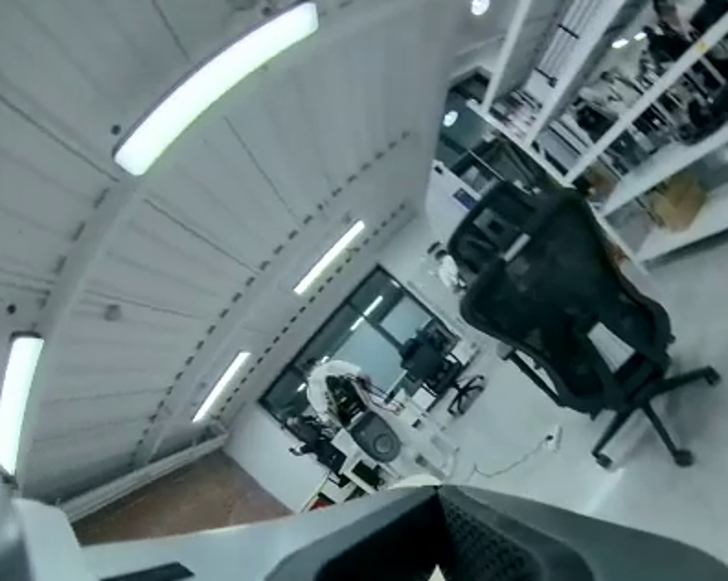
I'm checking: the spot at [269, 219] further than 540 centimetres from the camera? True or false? False.
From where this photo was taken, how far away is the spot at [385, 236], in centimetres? 515.2 centimetres.
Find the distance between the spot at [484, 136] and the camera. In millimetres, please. 6191 millimetres.
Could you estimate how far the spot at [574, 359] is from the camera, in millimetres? 752 millimetres.
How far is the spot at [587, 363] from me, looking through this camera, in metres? 0.730 metres.
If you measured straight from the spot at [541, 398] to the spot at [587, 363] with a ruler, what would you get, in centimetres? 136.3 centimetres.
